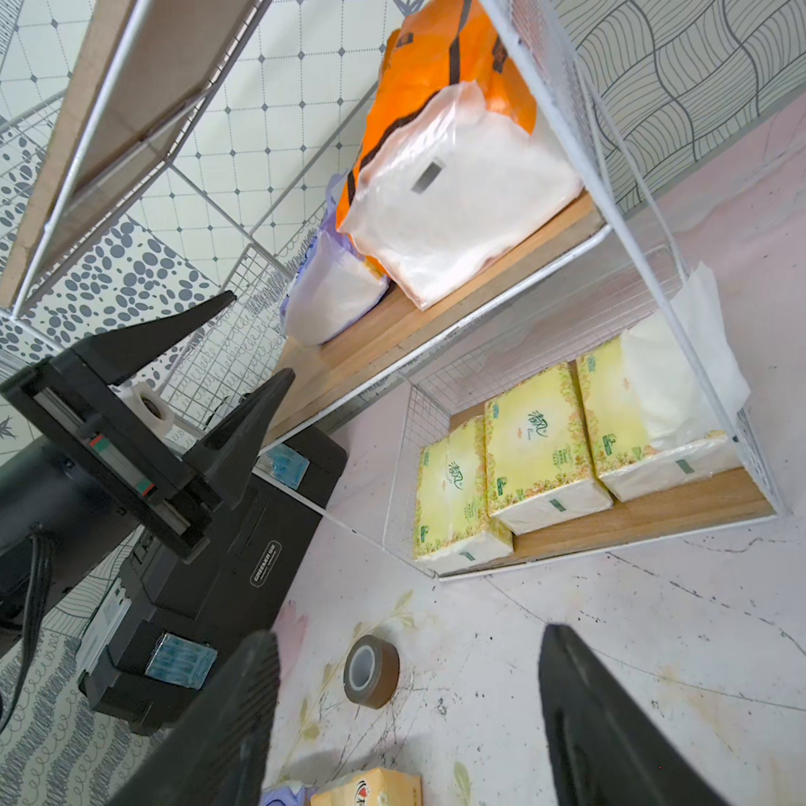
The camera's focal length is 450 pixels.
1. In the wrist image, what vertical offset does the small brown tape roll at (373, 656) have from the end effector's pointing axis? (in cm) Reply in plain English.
33 cm down in the tool frame.
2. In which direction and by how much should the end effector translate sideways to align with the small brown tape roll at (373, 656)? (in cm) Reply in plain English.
That's 3 cm to the left.
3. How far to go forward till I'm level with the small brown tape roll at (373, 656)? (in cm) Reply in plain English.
Roughly 23 cm ahead of the tips.
